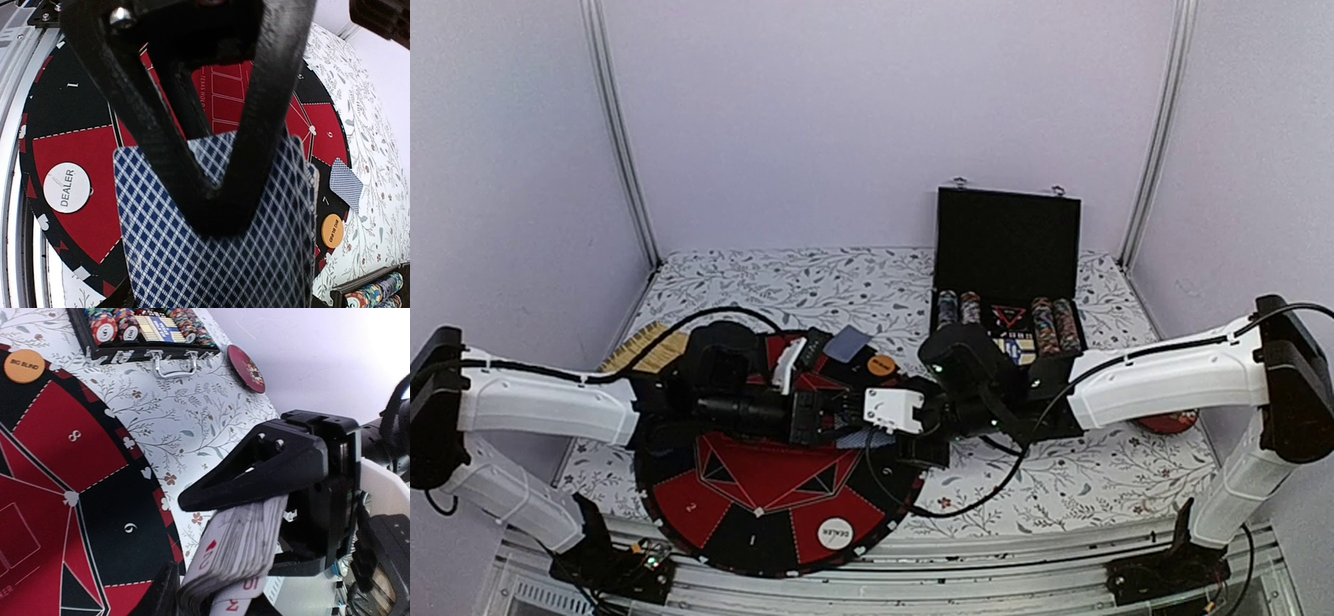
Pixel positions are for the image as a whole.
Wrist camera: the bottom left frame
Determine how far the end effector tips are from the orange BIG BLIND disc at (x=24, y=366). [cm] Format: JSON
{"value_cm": 25.9}
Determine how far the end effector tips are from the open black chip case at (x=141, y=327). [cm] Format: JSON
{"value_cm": 34.0}
